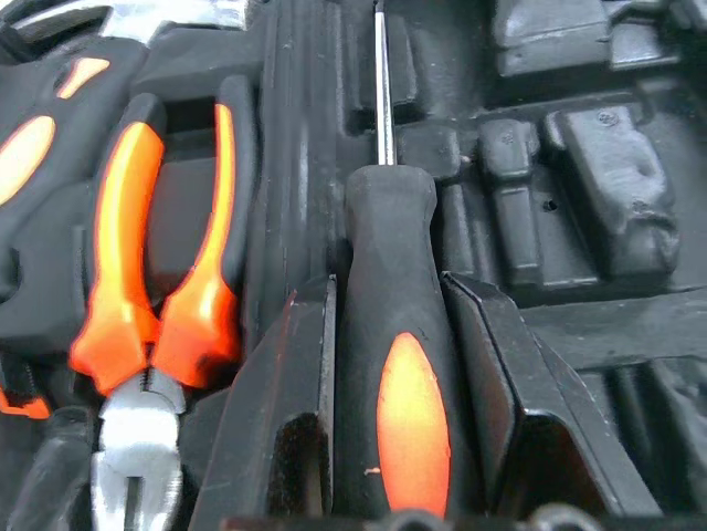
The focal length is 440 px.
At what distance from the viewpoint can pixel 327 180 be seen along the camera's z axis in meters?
0.119

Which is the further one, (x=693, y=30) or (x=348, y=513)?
(x=693, y=30)

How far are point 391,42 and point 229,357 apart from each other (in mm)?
119

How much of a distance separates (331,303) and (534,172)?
6.9 cm

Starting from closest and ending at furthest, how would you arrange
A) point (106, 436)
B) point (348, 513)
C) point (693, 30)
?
point (348, 513) < point (106, 436) < point (693, 30)

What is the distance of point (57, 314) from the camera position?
0.376 ft

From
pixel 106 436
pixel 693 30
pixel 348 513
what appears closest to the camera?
pixel 348 513

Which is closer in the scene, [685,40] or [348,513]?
[348,513]

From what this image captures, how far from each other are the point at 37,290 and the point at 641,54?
0.622 feet

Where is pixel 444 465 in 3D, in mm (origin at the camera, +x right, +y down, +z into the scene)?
(14, 29, 64)

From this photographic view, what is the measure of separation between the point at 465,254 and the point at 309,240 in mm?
39

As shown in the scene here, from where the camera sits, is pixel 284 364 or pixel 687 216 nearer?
pixel 284 364

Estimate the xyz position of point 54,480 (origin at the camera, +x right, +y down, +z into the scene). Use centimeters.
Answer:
(-6.7, 4.8, 9.7)

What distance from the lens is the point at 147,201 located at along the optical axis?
13.0cm

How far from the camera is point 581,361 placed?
9.8cm

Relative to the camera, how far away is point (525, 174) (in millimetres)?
112

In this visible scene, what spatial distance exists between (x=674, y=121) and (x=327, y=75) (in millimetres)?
106

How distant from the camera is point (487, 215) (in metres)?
0.113

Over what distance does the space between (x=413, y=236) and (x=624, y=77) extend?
9.7 centimetres

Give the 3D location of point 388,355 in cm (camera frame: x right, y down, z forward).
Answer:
(0.6, 1.5, 7.3)

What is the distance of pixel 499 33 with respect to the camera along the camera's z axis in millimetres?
136

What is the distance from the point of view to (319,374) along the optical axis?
0.065 meters

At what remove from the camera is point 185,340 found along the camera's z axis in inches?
4.09
